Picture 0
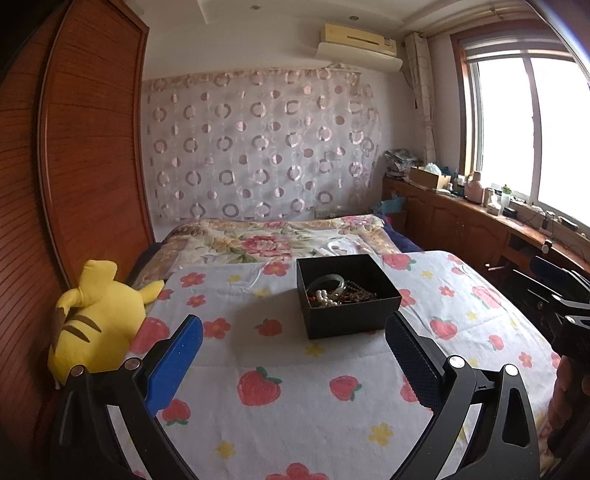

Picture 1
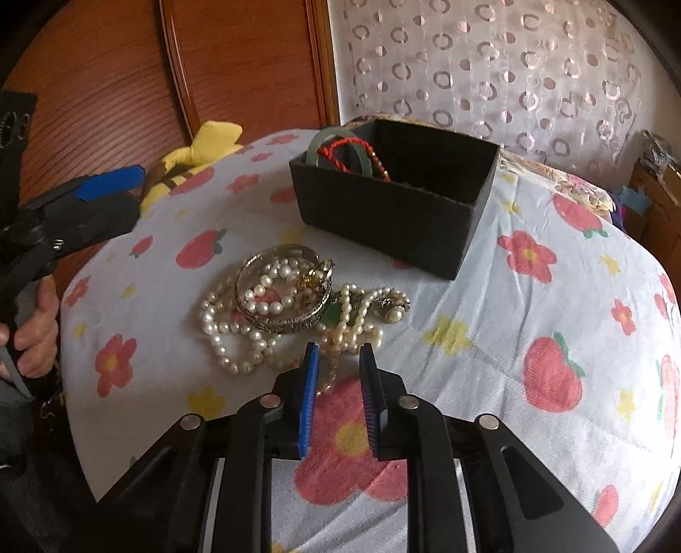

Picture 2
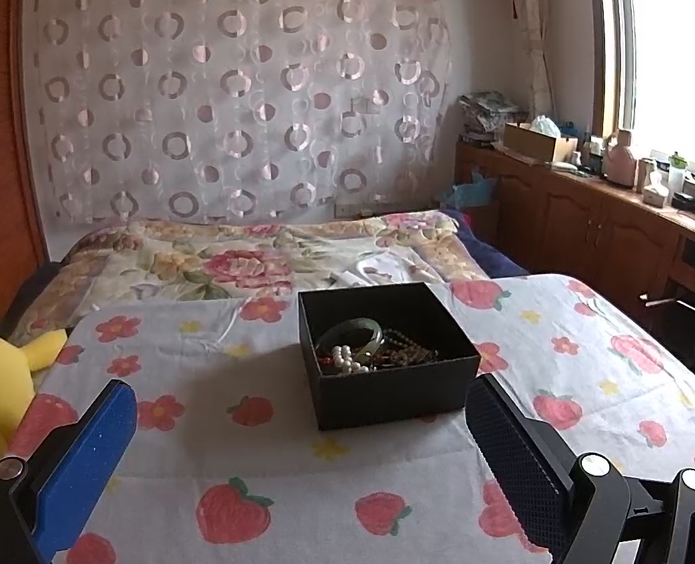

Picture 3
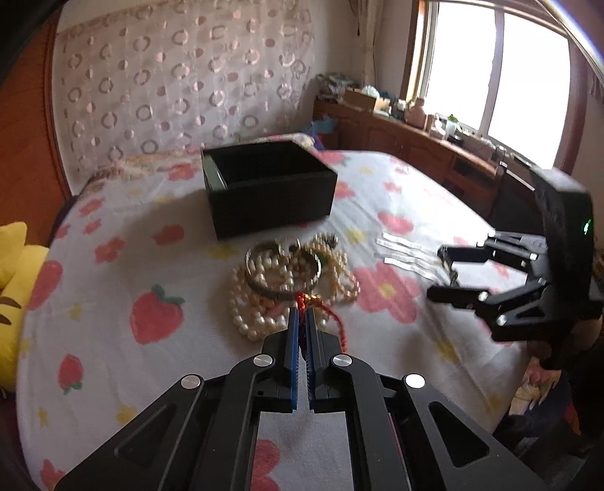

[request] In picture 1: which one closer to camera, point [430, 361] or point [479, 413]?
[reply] point [479, 413]
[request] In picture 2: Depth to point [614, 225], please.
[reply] 1.32 meters
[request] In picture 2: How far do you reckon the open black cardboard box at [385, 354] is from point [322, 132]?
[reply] 1.94 meters
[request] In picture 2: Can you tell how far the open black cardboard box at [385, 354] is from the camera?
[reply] 0.36 meters
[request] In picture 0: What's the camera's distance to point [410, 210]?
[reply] 1.84 meters
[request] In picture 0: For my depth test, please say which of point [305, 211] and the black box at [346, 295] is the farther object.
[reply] point [305, 211]
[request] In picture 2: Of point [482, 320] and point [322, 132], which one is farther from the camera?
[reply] point [322, 132]
